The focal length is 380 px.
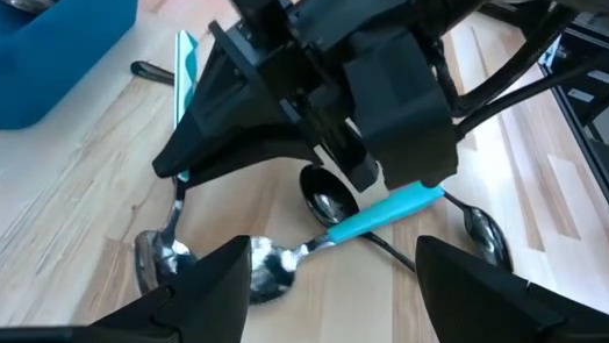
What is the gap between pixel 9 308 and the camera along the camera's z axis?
0.170 meters

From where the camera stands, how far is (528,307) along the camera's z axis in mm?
64

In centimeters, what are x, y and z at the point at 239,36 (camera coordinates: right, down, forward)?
(-2.8, -5.9, 16.6)

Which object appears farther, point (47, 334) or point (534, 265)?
point (534, 265)

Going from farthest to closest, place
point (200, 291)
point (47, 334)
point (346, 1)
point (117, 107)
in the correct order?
point (117, 107) → point (346, 1) → point (200, 291) → point (47, 334)

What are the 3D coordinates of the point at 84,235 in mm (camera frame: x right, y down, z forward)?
(-121, 35, 203)

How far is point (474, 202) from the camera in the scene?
12.30 inches

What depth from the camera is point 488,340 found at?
0.072m

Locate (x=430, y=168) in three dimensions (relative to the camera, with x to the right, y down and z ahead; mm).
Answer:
(53, -1, 159)

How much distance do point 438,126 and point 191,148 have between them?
0.379 feet

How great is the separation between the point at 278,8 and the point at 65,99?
199 mm

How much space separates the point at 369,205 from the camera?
0.276 meters

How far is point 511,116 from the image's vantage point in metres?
0.427

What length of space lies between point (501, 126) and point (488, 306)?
38.5cm

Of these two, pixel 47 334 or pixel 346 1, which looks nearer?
pixel 47 334

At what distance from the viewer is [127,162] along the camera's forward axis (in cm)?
24.2

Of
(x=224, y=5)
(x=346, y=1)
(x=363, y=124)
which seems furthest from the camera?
(x=224, y=5)

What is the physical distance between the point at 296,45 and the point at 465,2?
83 millimetres

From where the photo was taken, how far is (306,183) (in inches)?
9.78

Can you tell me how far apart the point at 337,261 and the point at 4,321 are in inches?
6.86

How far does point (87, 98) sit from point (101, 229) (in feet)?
0.366

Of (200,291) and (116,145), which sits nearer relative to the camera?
(200,291)

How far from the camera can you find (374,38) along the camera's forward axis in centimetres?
16.3
